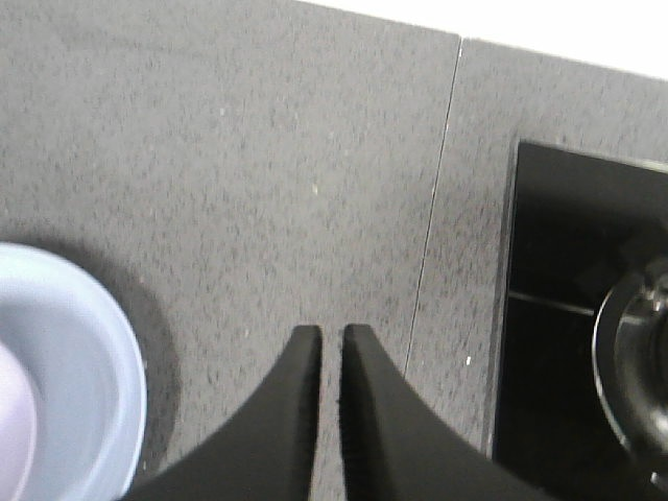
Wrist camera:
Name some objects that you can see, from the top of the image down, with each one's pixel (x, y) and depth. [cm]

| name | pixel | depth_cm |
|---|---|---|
| black stove | [581, 221] | 40.0 |
| light blue bowl | [80, 353] | 32.6 |
| pink bowl | [18, 410] | 30.7 |

